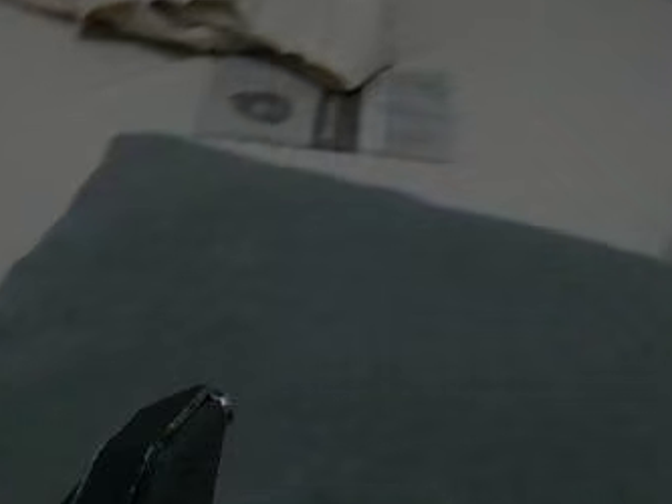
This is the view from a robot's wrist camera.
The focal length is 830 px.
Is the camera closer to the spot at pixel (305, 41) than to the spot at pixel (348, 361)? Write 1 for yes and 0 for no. 0
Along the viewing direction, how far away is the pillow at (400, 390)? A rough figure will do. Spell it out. thirty-three centimetres
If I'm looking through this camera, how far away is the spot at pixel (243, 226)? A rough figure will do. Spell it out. thirty-nine centimetres
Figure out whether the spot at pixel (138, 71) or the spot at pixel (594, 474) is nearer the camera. the spot at pixel (594, 474)
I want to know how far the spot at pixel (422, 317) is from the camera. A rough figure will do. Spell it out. thirty-six centimetres
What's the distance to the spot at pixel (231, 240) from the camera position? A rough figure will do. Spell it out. thirty-eight centimetres
